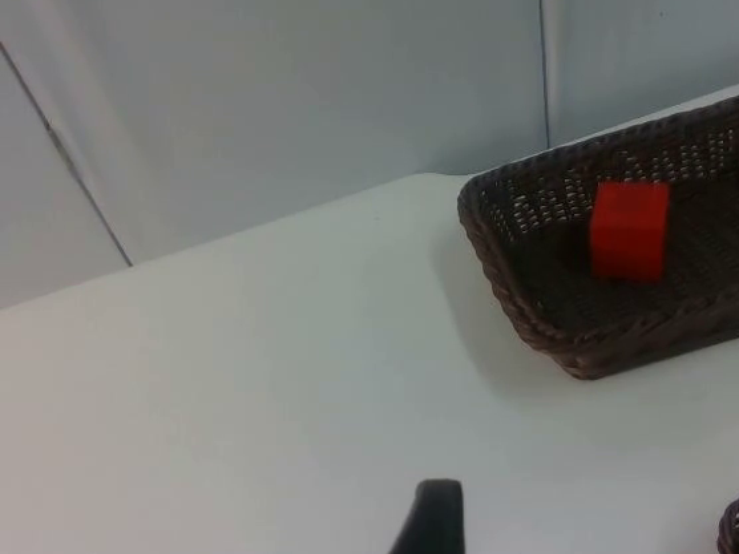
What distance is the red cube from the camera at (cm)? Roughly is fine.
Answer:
I'd say 55 cm.
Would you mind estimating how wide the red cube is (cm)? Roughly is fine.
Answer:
I'd put it at 5 cm.
